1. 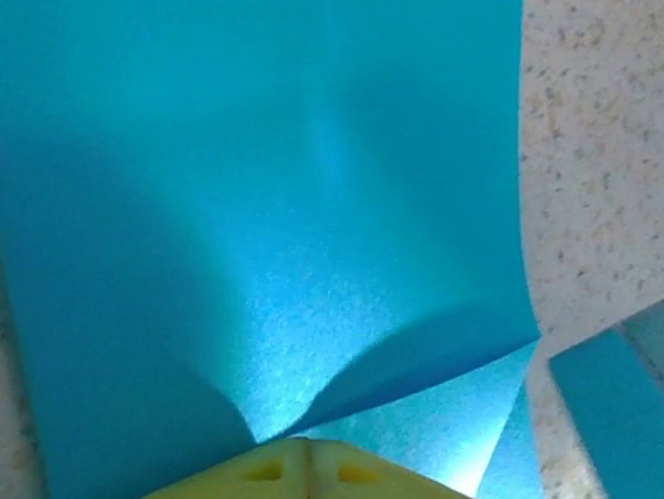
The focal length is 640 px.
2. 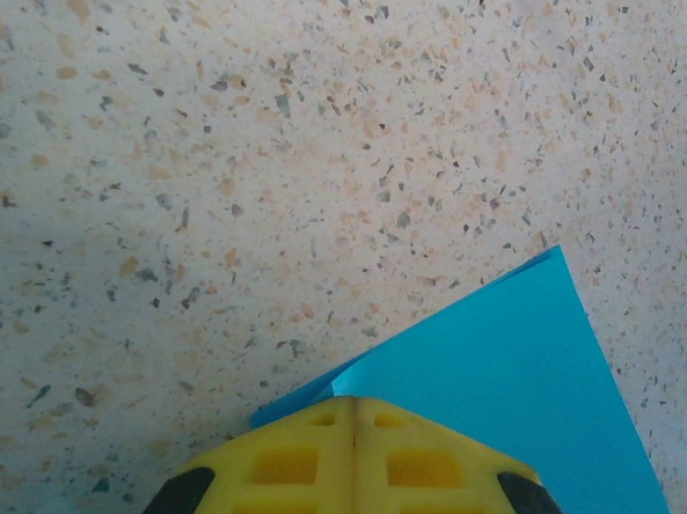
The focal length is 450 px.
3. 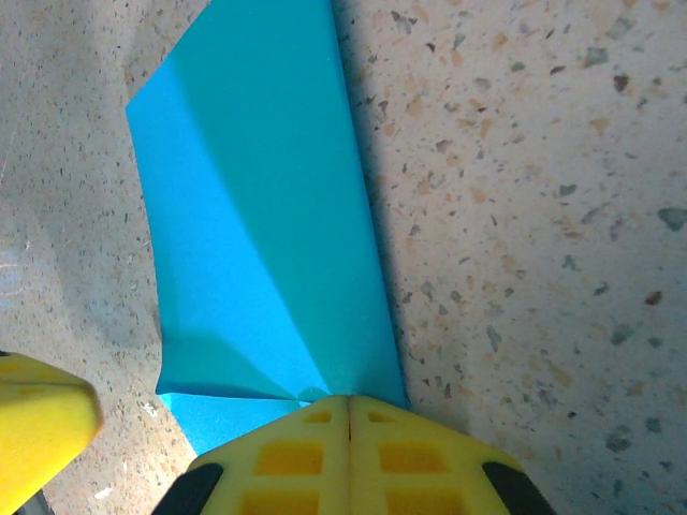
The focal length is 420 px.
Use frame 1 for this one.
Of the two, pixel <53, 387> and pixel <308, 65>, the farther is pixel <308, 65>.
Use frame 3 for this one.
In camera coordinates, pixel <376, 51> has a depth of 8.7 cm.
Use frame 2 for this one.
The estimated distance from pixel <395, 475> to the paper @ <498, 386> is 5.4 cm.
